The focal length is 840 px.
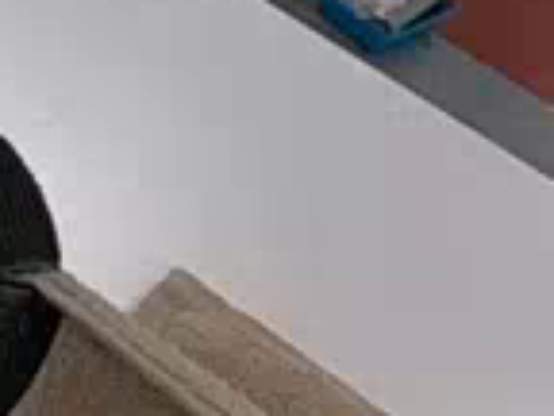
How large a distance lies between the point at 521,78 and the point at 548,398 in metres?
1.902

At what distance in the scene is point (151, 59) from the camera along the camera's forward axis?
0.409 m

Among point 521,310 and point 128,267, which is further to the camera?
point 521,310

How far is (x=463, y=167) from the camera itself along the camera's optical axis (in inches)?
17.26

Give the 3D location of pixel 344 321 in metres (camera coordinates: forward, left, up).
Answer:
(0.346, -0.029, -0.048)

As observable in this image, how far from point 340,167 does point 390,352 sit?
0.102 meters

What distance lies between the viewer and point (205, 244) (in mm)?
348

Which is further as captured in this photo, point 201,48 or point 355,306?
point 201,48

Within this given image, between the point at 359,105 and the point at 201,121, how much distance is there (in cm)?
9.2

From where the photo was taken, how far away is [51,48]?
391mm

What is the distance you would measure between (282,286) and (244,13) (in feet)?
0.579

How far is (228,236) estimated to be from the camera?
0.354 metres

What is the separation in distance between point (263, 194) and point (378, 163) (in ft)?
0.233

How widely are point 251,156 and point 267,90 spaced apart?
0.048m

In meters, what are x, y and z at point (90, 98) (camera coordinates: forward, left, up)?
(0.380, 0.081, 0.048)

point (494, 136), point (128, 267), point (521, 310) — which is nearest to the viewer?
point (128, 267)

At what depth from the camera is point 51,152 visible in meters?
0.352

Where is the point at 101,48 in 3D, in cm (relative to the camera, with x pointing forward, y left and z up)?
(40.3, 8.0, 7.4)

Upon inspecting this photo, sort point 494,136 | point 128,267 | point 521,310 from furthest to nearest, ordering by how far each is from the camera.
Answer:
point 494,136 > point 521,310 > point 128,267

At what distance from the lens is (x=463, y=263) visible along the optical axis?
15.40 inches

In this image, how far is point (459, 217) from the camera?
0.412m

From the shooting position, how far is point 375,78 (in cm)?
46.0

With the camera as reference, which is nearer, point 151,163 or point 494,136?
point 151,163
